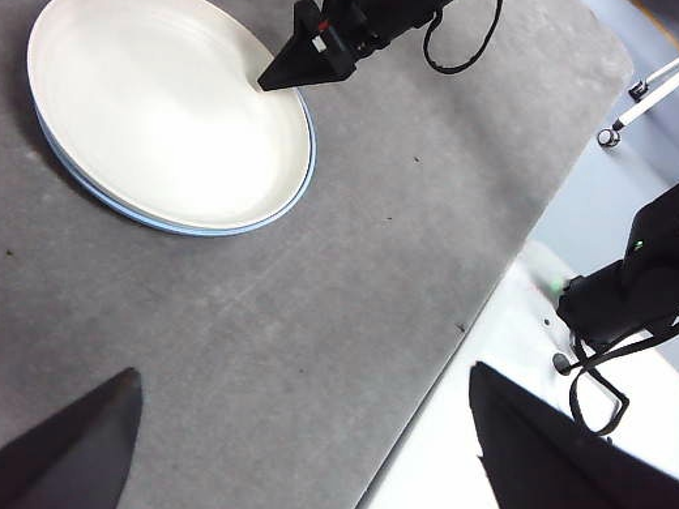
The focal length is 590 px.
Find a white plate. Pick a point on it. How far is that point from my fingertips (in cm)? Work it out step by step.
Where the fingertips would meet: at (312, 382), depth ≈ 12.3 cm
White plate: at (162, 95), depth ≈ 44.1 cm
Forward = object depth − fingertip depth = 44.1 − 12.3 = 31.8 cm
Right of the fingertips ≈ -10.9 cm
Down from the fingertips ≈ -13.6 cm
Total distance = √(forward² + right² + down²) = √(31.8² + (-10.9)² + (-13.6)²) = 36.3 cm
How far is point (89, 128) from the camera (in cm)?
39.5
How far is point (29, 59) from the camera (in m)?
0.367
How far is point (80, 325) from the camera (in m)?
0.343
